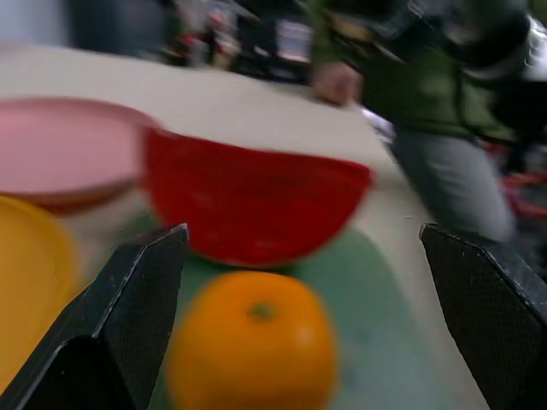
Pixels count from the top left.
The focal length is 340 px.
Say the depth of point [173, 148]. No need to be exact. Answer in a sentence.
Point [173, 148] sits 9 in from the camera.
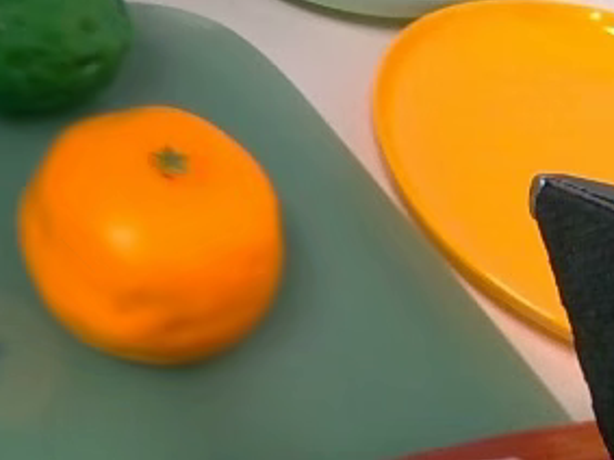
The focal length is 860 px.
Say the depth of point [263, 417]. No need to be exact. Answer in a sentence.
Point [263, 417] sits 10 in from the camera.
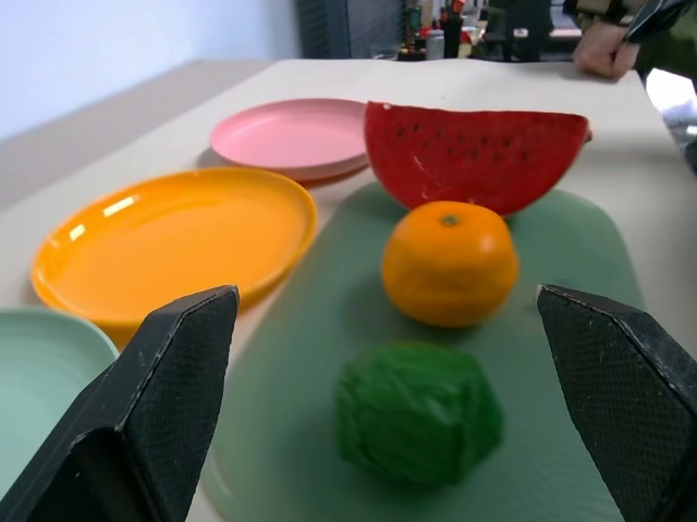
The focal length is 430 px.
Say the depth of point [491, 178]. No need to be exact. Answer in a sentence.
Point [491, 178] sits 12 in from the camera.
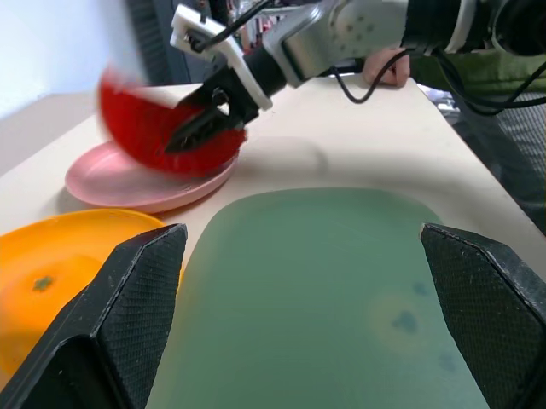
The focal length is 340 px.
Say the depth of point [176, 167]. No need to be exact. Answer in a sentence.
Point [176, 167] sits 14 in from the camera.
